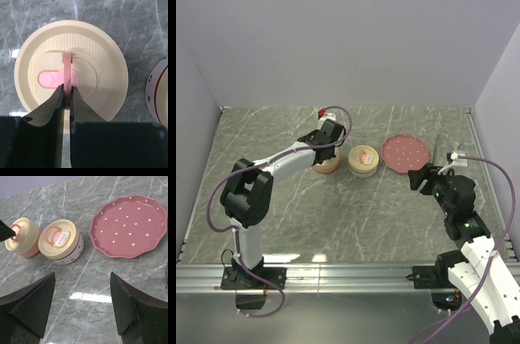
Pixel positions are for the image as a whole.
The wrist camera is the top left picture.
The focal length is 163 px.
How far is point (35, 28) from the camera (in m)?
0.231
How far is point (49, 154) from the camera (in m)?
0.063
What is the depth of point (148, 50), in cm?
22.0
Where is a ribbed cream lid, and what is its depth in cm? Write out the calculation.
Location: (80, 58)
Endpoints: (15, 62), (128, 74)
Span in the image = sqrt((128 - 15)^2 + (74 - 62)^2) = 114 px
Actual span: about 11.3 cm
Depth = focal length * actual span / span in the image = 163 * 11.3 / 114 = 16.2 cm
